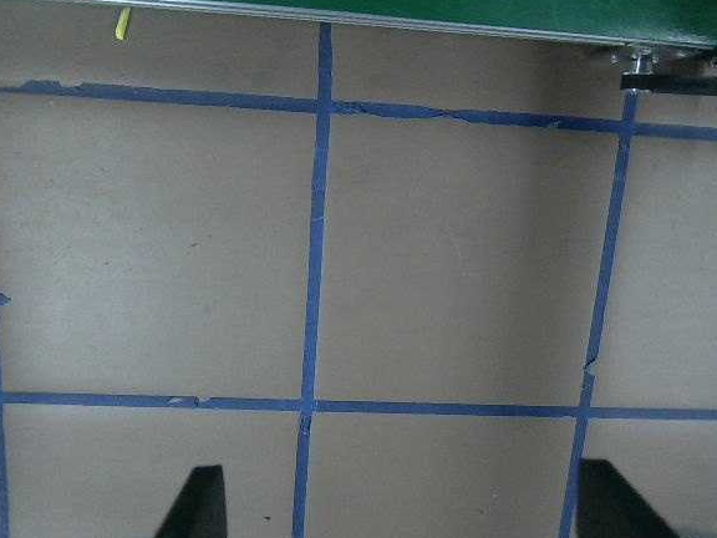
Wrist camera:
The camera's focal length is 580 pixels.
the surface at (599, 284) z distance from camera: 48.2 centimeters
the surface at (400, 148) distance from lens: 44.6 centimeters
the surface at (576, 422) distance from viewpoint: 50.7 centimeters
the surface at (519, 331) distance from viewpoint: 48.5 centimeters
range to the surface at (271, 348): 47.1 centimeters
